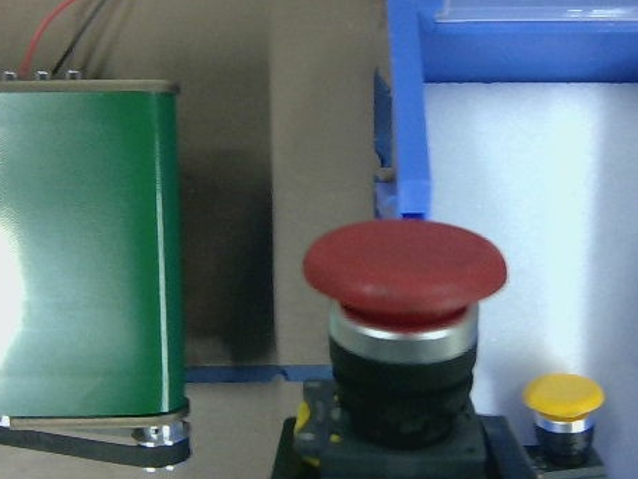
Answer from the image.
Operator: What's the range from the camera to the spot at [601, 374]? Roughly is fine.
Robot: 342 millimeters.
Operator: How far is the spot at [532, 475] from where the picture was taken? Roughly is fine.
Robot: 123 millimeters.
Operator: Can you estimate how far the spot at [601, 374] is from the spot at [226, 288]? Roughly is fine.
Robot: 210 millimeters.
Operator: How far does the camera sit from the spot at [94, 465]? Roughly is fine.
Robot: 396 millimeters.
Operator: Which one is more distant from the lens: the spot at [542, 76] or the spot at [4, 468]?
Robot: The spot at [4, 468].
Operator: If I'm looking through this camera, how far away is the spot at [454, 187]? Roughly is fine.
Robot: 331 millimeters.
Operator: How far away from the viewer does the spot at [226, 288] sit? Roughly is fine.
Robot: 375 millimeters.
